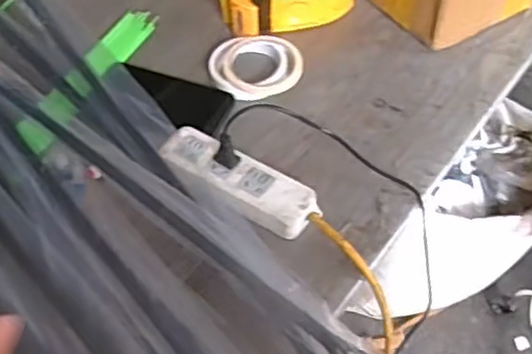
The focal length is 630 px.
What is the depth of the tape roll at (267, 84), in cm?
75.4
